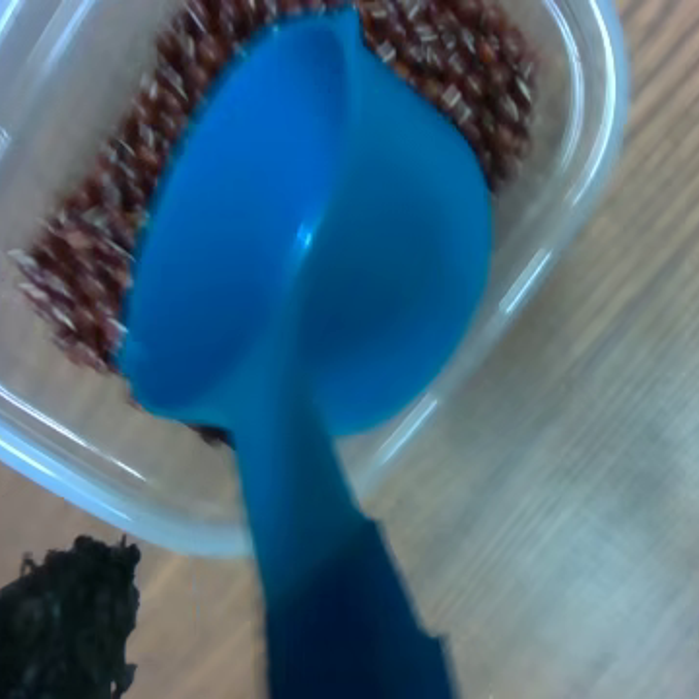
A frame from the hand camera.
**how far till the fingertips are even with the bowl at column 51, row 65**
~12.9 centimeters

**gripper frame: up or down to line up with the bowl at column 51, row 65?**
up

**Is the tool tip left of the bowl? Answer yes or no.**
no

